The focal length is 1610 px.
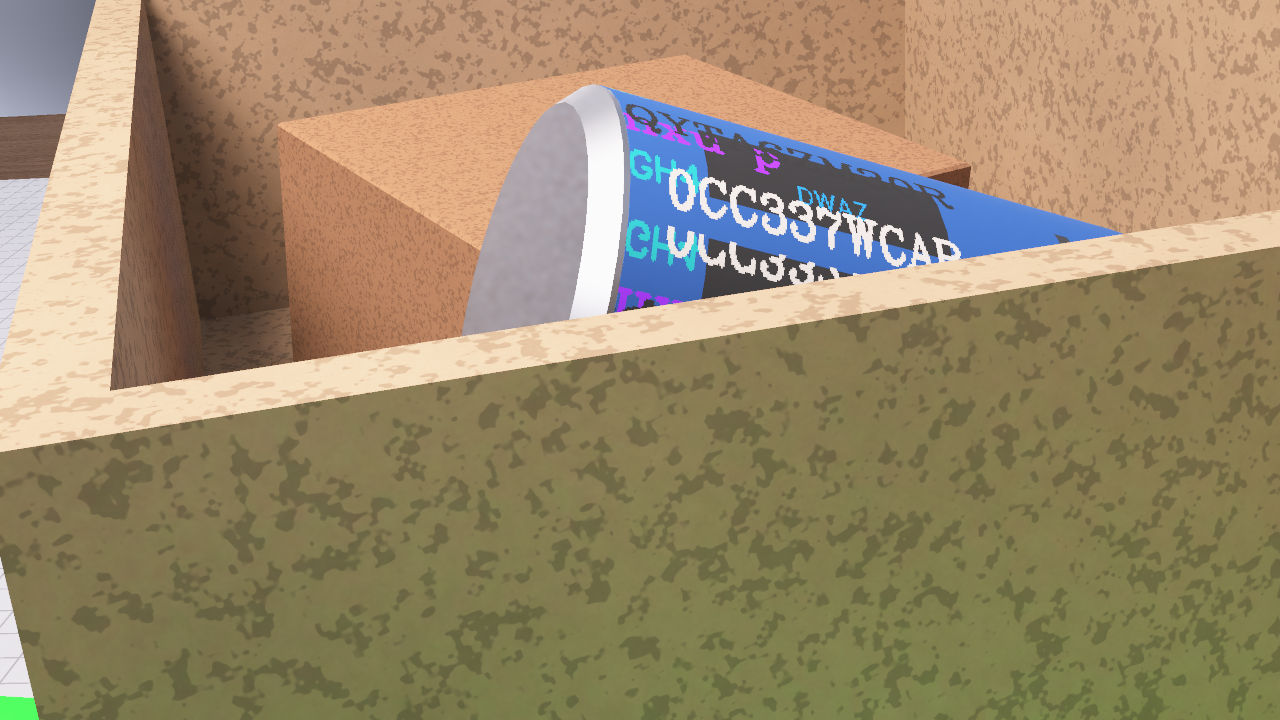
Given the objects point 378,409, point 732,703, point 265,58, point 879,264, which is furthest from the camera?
point 265,58

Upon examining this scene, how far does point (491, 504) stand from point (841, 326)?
0.049 metres

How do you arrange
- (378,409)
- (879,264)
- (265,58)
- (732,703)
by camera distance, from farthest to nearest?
(265,58) > (879,264) > (732,703) > (378,409)

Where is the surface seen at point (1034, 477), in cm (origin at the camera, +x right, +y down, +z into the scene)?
(5.4, 1.6, 21.8)

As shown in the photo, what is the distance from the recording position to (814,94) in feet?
1.989

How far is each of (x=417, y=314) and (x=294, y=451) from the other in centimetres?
16.7

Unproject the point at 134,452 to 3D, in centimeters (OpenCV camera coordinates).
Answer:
(-5.8, 1.1, 18.3)

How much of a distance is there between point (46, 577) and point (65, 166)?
0.139 meters

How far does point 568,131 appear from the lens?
0.252 m

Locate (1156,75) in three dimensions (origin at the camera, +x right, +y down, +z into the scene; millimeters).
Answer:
(145, -80, 450)

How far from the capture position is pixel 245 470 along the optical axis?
187mm

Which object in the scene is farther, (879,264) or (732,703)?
(879,264)

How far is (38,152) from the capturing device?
4.442 metres

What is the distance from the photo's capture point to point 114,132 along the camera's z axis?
327 mm

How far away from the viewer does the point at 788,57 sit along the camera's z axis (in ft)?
1.963

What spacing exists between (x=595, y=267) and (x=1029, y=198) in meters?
0.334

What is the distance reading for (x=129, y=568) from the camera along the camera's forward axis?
18.7 centimetres

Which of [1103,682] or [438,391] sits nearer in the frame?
[438,391]

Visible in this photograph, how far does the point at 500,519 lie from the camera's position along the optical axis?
0.198m

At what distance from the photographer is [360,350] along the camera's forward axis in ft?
1.257

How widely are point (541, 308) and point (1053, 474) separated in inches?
3.14

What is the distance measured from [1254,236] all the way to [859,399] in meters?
0.062

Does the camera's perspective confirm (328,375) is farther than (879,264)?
No
